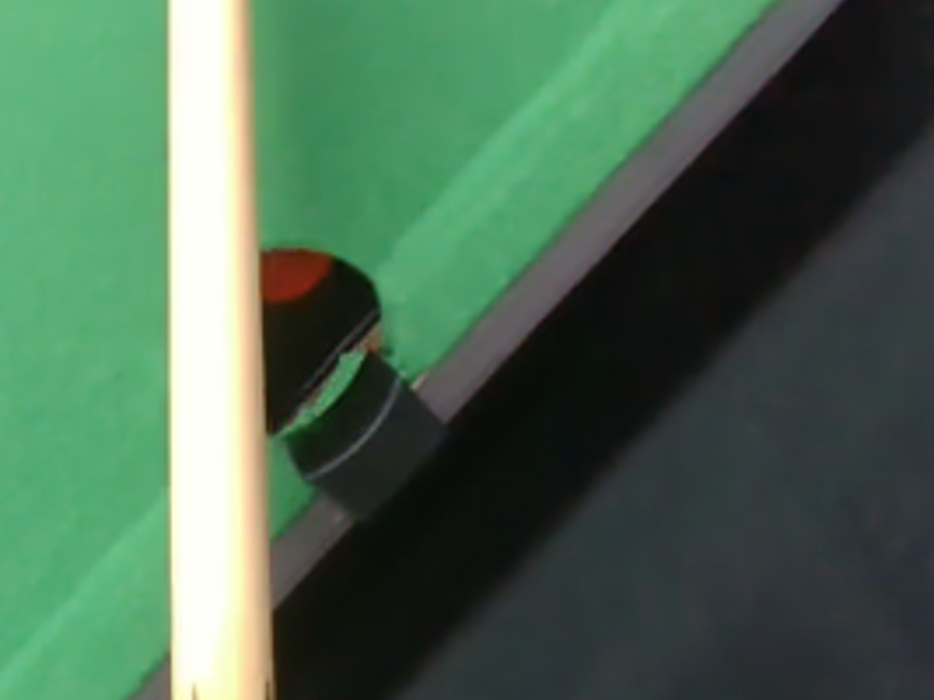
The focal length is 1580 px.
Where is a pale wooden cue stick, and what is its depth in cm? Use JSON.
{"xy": [222, 523], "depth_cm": 17.9}
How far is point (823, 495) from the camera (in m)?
0.366
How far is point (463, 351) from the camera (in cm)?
28.4
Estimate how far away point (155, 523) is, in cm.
29.2
